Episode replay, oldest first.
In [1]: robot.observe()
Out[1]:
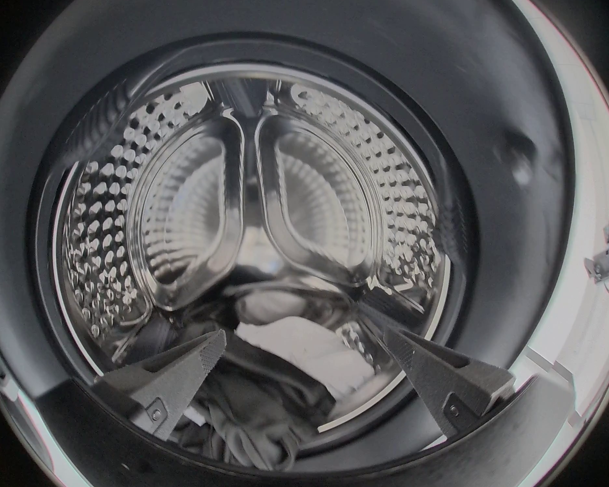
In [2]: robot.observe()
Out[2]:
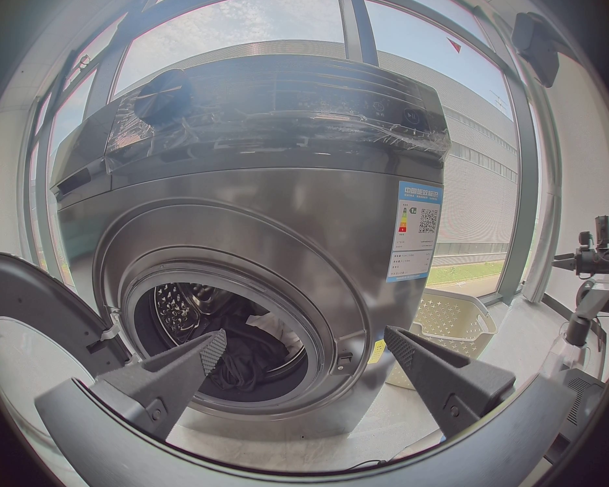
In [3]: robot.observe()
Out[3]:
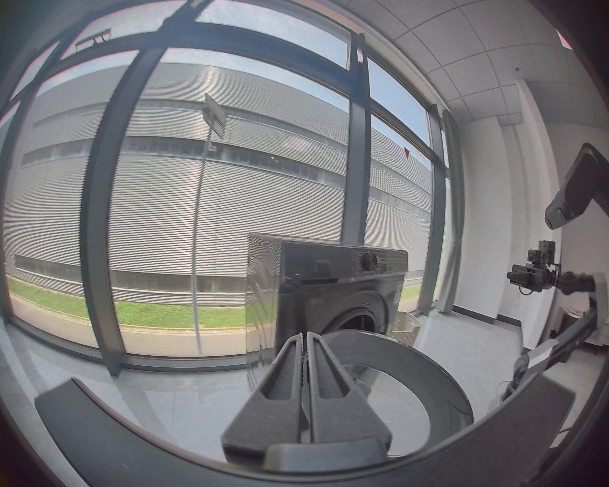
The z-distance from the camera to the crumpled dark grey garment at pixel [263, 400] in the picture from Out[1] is 121 millimeters.
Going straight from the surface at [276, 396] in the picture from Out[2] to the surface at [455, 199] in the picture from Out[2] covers 1116 millimeters.
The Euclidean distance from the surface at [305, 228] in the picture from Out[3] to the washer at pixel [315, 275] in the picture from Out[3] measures 665 millimeters.
